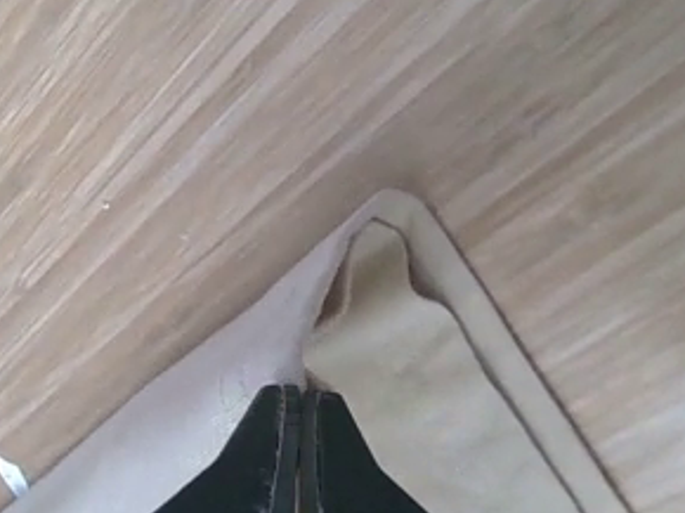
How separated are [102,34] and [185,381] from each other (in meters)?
0.095

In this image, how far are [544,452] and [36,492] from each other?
17.6cm

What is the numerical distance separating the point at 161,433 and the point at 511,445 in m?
0.104

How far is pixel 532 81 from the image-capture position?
0.190 meters

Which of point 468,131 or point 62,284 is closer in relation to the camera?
point 468,131

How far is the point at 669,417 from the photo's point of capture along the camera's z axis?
0.640 feet

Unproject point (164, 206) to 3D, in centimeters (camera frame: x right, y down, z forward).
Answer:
(-4.7, -1.3, 24.4)

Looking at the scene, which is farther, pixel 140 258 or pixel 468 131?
pixel 140 258

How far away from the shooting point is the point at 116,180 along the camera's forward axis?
0.249 meters

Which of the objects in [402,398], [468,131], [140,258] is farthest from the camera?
[140,258]

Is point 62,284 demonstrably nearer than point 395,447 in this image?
No

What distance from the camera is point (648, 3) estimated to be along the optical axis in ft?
0.579

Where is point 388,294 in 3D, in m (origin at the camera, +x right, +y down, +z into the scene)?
(0.010, 0.009, 0.215)

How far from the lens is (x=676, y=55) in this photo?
17.7 centimetres

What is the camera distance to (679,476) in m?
0.198

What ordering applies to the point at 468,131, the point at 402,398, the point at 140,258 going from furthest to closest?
1. the point at 140,258
2. the point at 402,398
3. the point at 468,131

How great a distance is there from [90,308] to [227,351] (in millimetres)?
49

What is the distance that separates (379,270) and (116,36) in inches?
3.60

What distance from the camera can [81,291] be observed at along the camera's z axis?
0.267m

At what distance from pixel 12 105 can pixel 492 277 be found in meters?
0.145

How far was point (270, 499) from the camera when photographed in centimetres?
9.4

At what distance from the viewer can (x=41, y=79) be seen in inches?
9.93

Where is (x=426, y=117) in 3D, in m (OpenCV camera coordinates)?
(0.018, -0.030, 0.203)
